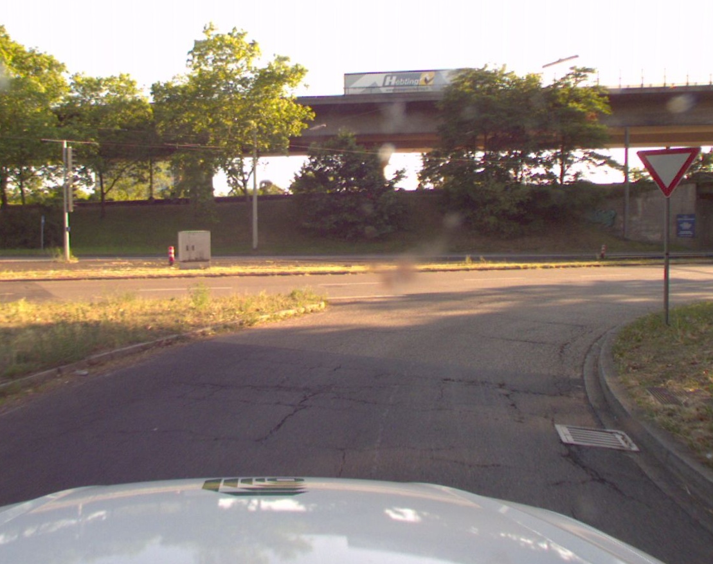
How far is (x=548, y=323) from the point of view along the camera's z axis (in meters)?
12.7

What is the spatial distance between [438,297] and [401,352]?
26.7 ft

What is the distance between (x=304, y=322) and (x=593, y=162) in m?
52.8

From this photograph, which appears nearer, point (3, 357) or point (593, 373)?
point (3, 357)

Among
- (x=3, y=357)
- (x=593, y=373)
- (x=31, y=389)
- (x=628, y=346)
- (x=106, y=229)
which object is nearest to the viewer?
(x=31, y=389)

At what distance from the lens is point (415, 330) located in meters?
11.2

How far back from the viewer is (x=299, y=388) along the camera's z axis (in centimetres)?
672

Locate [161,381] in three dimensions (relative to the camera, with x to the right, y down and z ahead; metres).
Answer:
(-2.18, 1.07, 6.65)

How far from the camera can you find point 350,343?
9.47 m

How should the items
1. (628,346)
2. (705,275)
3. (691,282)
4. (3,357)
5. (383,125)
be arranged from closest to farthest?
(3,357)
(628,346)
(691,282)
(705,275)
(383,125)

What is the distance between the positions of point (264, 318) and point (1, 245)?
38726 millimetres

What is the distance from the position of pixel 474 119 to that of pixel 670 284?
33.1 metres

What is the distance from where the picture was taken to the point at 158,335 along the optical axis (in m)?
8.95

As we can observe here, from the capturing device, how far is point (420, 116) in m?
67.0

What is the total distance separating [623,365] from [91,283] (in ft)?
48.7

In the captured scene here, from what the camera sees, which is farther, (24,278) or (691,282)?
(691,282)

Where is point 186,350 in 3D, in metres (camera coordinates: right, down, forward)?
(-2.41, 0.94, 8.48)

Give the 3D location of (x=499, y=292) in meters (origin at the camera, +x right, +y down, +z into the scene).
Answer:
(3.80, 0.27, 18.67)

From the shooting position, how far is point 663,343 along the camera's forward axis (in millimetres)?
8955

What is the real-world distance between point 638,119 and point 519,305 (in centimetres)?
6055

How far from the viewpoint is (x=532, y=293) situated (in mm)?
18963

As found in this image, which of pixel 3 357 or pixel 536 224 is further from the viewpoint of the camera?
pixel 536 224

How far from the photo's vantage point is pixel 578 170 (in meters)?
60.0
